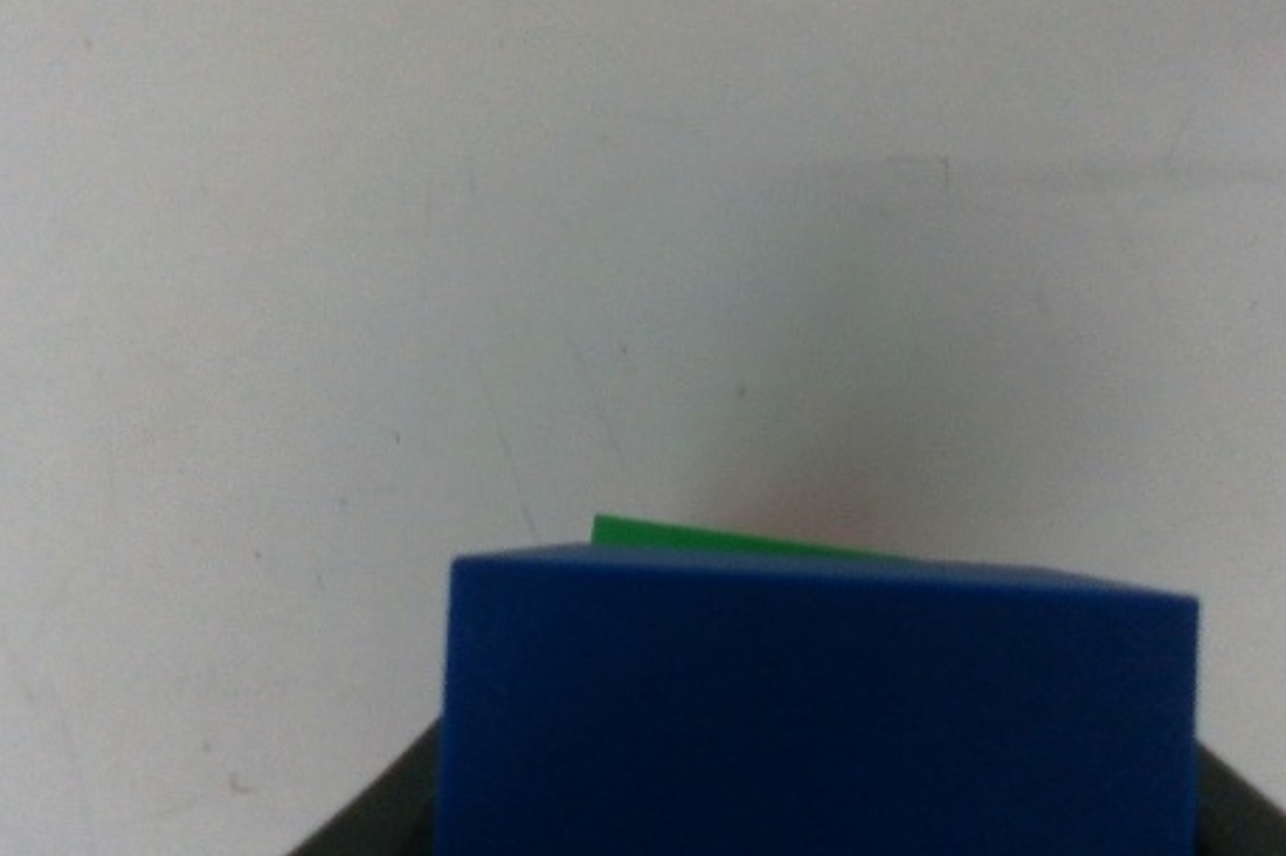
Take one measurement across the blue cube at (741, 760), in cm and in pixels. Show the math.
Actual size ≈ 5.7 cm
Opposite edges: (440, 760), (1194, 760)
Size in the image = 1194 − 440 = 754 px
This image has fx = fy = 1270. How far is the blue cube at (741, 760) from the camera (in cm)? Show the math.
Depth = focal length × actual size / size in the image = 1270 × 5.7 / 754 = 9.6 cm
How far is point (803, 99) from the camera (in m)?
0.312
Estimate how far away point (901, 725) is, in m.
0.091
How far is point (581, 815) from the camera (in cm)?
9.0
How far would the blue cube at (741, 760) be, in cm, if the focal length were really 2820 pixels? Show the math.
Depth = focal length × actual size / size in the image = 2820 × 5.7 / 754 = 21.3 cm
